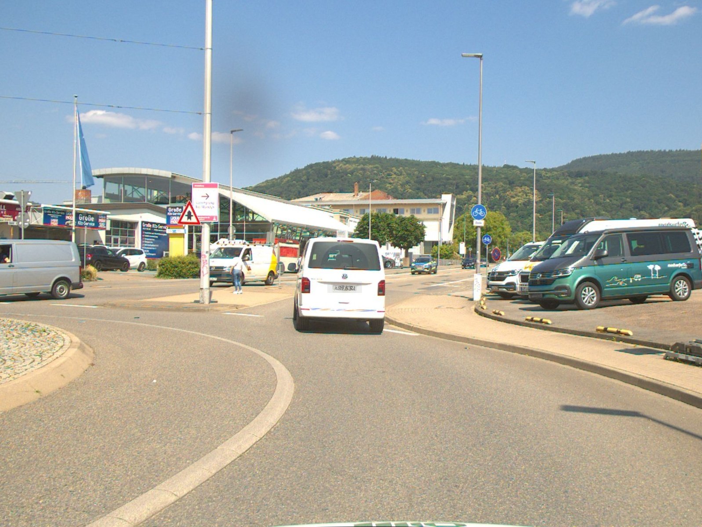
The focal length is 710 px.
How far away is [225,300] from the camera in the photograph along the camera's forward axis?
25826 mm

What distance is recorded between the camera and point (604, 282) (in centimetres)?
1791

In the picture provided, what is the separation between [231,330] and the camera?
48.8 ft

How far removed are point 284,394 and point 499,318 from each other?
1057 cm

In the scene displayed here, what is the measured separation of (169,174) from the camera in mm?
75869

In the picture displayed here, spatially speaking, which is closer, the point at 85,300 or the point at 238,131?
the point at 85,300

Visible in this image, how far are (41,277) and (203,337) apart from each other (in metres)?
13.5

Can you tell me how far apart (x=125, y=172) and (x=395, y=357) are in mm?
72127

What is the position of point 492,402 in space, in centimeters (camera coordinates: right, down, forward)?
(156, 146, 776)

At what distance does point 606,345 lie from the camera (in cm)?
1214

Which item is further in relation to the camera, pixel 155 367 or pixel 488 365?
pixel 488 365

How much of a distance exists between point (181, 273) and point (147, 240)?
2078 centimetres

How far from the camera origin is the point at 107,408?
21.8 feet

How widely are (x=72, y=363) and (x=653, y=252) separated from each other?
1505 cm

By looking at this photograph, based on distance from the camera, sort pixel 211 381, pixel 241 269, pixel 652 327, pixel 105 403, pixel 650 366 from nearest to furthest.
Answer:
pixel 105 403 → pixel 211 381 → pixel 650 366 → pixel 652 327 → pixel 241 269

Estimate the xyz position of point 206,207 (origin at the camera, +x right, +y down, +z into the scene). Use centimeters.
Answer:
(-462, -172, 2277)

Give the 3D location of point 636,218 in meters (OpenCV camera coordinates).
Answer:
(9.05, -1.34, 22.18)

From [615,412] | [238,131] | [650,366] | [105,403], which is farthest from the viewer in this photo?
[238,131]

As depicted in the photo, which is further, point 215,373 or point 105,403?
point 215,373

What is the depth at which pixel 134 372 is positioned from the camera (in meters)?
8.73

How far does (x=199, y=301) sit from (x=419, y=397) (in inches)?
727

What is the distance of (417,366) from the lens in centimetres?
1027

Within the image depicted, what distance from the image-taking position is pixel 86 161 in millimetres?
32955
